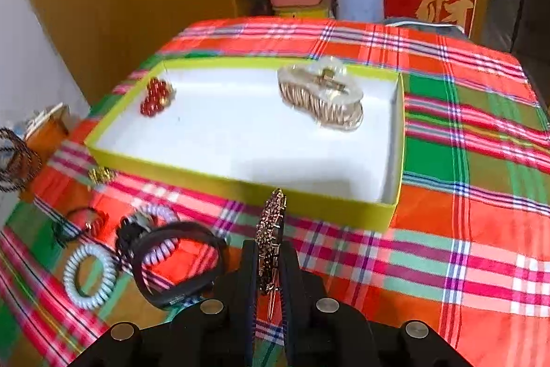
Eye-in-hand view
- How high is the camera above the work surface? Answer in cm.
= 17.4
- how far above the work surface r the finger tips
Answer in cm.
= 5.1
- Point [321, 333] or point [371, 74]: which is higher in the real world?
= point [321, 333]
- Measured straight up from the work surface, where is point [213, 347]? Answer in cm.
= 9.8
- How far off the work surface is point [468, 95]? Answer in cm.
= 0.0
